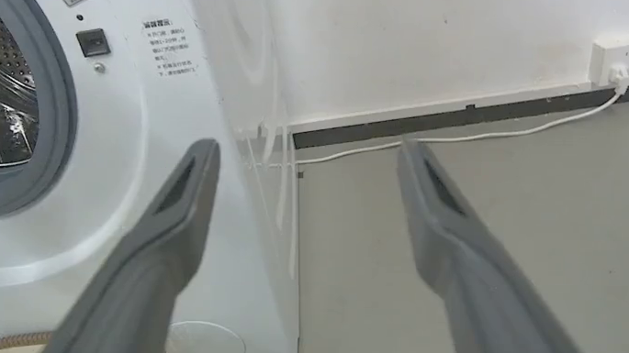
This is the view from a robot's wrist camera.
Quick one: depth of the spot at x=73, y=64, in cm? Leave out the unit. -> 36.4
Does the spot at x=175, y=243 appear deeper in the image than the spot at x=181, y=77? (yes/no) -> No.
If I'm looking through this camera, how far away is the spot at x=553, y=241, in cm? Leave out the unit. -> 73.9
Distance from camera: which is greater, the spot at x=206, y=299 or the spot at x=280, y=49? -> spot at x=280, y=49
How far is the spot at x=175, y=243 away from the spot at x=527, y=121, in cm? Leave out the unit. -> 102.8
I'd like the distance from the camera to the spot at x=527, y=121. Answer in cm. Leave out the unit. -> 97.9
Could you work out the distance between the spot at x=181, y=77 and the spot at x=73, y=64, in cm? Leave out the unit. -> 9.9
